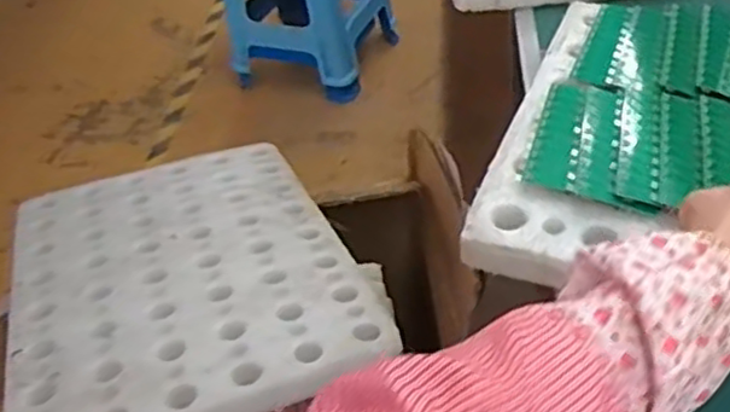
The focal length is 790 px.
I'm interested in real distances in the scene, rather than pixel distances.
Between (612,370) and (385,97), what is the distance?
1.824 meters

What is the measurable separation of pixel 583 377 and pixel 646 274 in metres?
0.062

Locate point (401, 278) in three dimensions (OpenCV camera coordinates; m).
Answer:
(0.054, 0.108, 1.171)

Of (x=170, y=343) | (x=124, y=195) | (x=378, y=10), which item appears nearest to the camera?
(x=170, y=343)

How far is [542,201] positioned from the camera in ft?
1.987

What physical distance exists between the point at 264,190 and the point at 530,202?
0.546m

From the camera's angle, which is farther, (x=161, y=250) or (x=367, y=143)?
(x=367, y=143)

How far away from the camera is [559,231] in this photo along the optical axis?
22.82 inches

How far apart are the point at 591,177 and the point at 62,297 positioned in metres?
0.624

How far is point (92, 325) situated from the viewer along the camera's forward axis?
0.860 m

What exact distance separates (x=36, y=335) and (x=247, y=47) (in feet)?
4.705

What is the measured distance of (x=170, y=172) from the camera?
3.900 ft

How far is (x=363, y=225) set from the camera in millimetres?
1153

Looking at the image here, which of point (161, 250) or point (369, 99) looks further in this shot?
point (369, 99)

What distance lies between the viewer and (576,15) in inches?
31.42

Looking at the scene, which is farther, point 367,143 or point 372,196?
point 367,143

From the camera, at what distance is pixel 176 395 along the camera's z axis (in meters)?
0.750

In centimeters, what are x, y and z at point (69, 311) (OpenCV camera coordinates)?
(-32.7, 11.7, 89.5)

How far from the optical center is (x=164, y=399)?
749mm

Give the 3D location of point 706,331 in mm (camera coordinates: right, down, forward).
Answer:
(172, 63, 388)

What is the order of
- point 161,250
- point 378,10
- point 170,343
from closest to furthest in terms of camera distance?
point 170,343 < point 161,250 < point 378,10

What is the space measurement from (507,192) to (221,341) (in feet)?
1.157

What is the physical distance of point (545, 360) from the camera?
0.376 m
